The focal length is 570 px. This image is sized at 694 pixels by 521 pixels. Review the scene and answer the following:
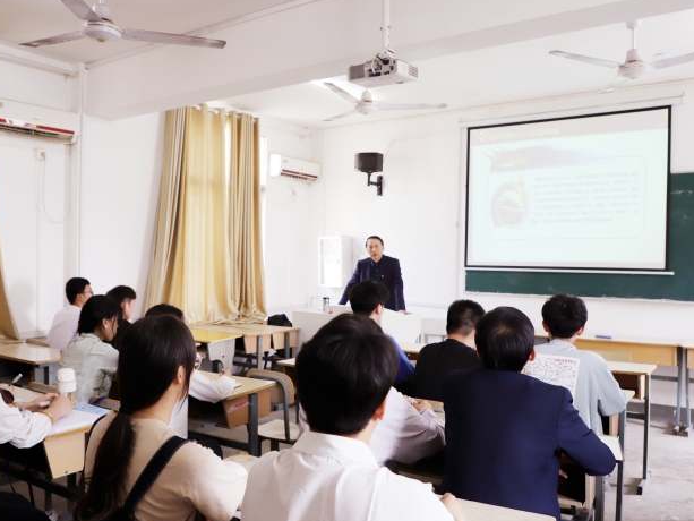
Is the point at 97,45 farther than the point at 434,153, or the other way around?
the point at 434,153

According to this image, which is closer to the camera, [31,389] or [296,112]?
[31,389]

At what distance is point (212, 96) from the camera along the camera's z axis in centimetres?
478

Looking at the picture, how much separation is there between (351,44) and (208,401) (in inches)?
95.4

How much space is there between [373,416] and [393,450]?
44.0 inches

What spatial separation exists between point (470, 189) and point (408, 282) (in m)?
1.39

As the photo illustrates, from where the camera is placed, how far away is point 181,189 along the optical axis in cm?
615

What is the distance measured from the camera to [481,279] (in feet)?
22.3

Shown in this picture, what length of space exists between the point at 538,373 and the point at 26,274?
15.1 ft

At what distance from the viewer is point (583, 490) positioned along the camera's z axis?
88.0 inches

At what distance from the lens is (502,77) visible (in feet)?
18.7

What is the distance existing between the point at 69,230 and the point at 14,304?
2.81 ft

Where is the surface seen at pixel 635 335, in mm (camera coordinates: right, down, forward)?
(2903, 758, 5835)

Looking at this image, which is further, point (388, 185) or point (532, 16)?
point (388, 185)

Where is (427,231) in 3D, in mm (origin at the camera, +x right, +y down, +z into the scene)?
(1000, -359, 7165)

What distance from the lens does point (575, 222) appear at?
617 centimetres

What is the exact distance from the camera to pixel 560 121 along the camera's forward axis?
20.5 feet

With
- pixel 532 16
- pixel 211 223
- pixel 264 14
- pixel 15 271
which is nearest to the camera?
pixel 532 16

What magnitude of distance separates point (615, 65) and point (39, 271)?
17.0 ft

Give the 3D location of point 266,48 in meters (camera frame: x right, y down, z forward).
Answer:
(-0.60, -1.57, 4.23)

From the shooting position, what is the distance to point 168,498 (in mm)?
1301

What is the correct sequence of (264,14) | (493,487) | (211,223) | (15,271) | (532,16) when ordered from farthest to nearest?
(211,223), (15,271), (264,14), (532,16), (493,487)

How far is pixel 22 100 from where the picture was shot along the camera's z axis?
16.6 ft
